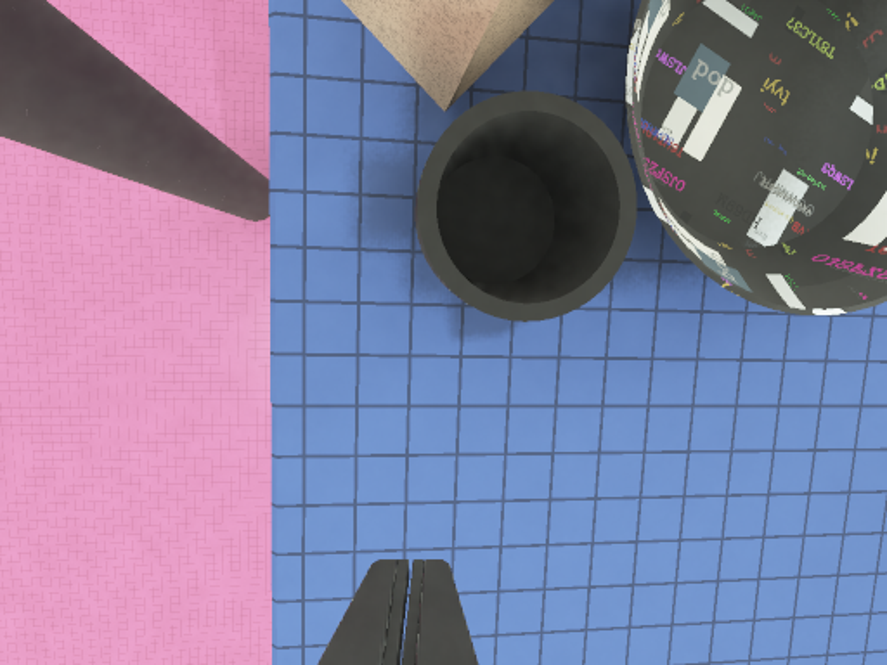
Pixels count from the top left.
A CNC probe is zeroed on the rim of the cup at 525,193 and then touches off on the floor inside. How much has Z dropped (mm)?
Roughly 39 mm.
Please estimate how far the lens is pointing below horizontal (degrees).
Roughly 79°.
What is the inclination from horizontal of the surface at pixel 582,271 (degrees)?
Roughly 87°.
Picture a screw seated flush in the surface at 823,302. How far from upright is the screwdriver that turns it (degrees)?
Roughly 59°.
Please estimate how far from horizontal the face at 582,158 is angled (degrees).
Roughly 87°.
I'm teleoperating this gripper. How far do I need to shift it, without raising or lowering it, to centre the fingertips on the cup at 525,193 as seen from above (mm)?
Roughly 77 mm.
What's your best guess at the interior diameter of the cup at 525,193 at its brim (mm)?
Roughly 46 mm.
